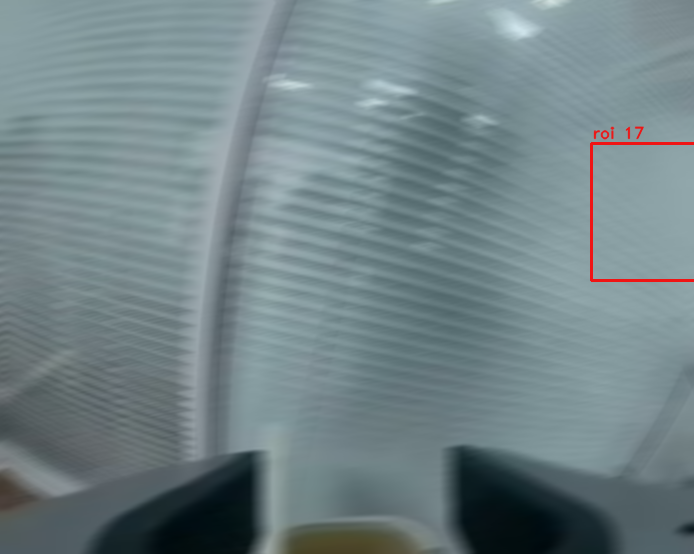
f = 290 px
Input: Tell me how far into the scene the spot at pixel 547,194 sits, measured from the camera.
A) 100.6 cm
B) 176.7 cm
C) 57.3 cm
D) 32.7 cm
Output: D) 32.7 cm
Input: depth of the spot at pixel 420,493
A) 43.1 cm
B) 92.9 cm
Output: A) 43.1 cm
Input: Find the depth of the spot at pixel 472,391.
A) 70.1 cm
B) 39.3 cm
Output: B) 39.3 cm
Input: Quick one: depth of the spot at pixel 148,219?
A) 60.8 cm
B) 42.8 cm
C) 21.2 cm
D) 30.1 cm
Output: D) 30.1 cm
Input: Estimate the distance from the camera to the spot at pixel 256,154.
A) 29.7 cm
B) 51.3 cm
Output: A) 29.7 cm
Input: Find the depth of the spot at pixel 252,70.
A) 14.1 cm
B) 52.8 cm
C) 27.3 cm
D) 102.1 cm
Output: C) 27.3 cm
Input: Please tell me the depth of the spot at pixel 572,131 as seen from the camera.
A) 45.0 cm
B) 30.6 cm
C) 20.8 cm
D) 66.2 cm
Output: B) 30.6 cm
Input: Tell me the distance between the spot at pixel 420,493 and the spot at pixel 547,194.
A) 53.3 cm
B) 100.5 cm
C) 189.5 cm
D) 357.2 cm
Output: A) 53.3 cm
